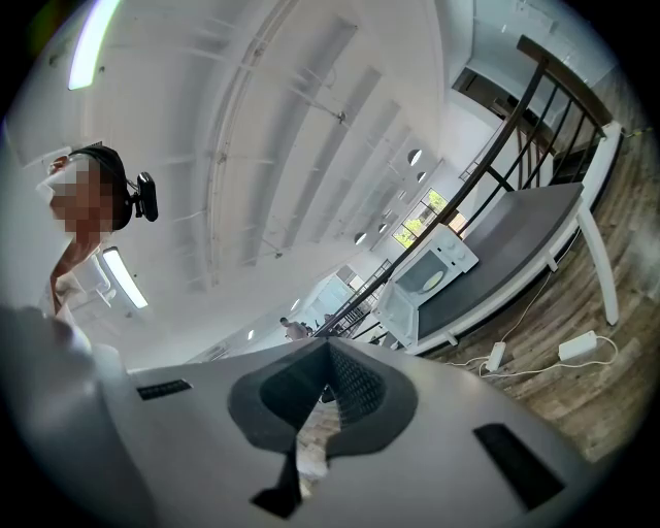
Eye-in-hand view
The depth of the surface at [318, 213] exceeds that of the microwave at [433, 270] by 4.17 meters.
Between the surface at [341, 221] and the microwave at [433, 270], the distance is 5.74 meters.
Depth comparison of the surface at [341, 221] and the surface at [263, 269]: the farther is the surface at [341, 221].
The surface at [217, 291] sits 3.67 meters from the camera.
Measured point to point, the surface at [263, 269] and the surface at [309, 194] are 2.69 meters apart.
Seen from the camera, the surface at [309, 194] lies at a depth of 4.15 meters.
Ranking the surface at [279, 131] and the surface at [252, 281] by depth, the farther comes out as the surface at [252, 281].
